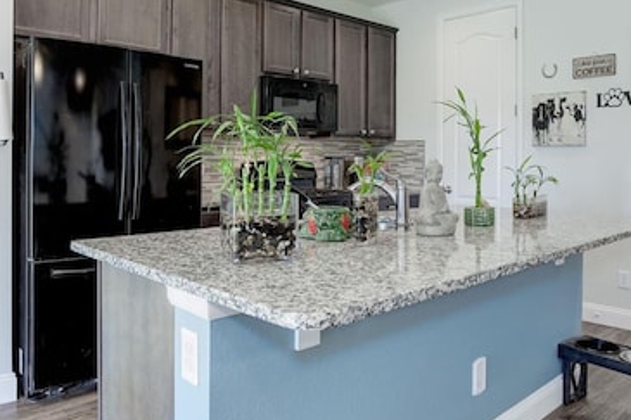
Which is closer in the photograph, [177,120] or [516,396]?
[516,396]

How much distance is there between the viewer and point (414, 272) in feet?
4.69

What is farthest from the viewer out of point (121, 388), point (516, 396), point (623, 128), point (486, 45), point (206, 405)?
point (486, 45)

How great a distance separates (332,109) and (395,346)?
310 cm

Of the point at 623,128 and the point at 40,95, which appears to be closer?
the point at 40,95

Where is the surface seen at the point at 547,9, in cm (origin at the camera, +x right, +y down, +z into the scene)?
(176, -152, 406)

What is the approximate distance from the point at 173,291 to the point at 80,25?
238cm

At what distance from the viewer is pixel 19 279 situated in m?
2.82

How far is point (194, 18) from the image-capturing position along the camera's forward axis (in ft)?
12.2

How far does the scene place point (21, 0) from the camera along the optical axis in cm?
296

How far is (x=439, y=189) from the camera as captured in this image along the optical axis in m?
2.12

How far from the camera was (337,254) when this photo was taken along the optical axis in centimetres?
169

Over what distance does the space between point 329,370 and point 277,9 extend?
329 cm

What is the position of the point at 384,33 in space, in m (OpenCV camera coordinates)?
(0.65, -1.66, 5.11)

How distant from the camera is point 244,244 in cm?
151

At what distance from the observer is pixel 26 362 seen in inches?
110

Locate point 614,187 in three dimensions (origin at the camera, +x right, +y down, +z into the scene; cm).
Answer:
(210, -16, 381)

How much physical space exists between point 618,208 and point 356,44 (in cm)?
251

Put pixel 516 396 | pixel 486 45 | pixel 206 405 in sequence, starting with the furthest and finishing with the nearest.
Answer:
pixel 486 45, pixel 516 396, pixel 206 405

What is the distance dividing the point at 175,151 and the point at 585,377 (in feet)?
7.91

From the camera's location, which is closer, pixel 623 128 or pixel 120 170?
pixel 120 170

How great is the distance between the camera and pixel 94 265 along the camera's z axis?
291 cm

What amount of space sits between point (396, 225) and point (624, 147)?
2.34 metres
